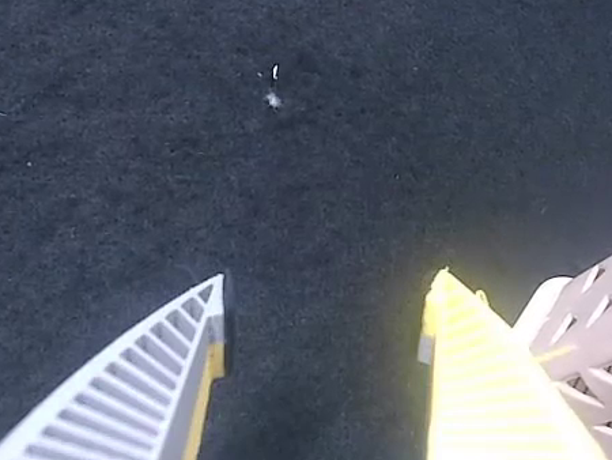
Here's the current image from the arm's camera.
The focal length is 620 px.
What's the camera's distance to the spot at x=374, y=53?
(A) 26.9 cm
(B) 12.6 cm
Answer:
(A)
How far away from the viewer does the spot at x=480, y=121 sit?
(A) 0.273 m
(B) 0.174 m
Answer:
(A)
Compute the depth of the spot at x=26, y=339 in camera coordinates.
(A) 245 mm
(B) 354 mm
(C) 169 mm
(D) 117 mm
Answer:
(C)
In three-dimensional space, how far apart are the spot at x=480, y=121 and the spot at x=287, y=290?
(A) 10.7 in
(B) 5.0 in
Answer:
(B)
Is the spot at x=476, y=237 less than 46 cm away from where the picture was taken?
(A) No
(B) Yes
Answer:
(B)
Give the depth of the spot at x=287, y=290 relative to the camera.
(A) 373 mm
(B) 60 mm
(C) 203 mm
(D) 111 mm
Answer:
(C)
